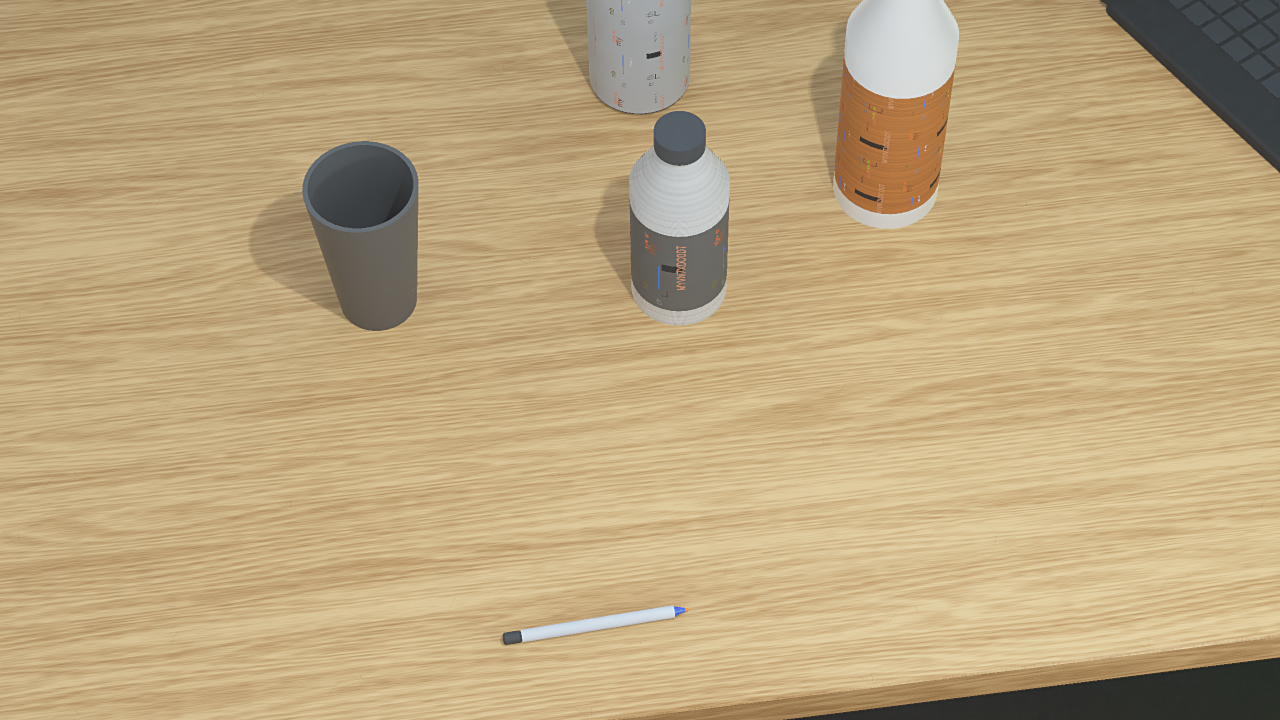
What is the distance between the camera and the pen near x=592, y=624? Answer in a sentence.
Judging by eye, the pen near x=592, y=624 is 1.44 m from the camera.
Work out how far pixel x=1188, y=118 is from pixel x=1130, y=315. Answer in a sentence.
As the crow flies, pixel x=1188, y=118 to pixel x=1130, y=315 is 0.17 m.
Report the depth value at the cup near x=368, y=254. Answer in a sentence.
From the viewpoint of this photo, the cup near x=368, y=254 is 1.48 m away.
How far away does pixel x=702, y=190 sit from the point where this was shot? Answer in a sentence.
The range from the camera to pixel x=702, y=190 is 1.47 m.
Please report the distance between the lens and the bottle near x=679, y=223. Answer in a sentence.
The picture puts the bottle near x=679, y=223 at a depth of 1.47 m.
